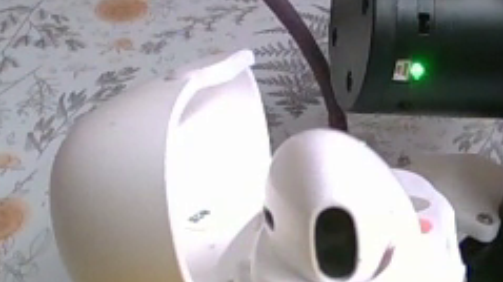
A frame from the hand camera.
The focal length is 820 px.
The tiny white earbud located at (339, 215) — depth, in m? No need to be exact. Approximately 0.07 m.
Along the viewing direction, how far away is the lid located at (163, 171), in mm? 65 mm from the camera.
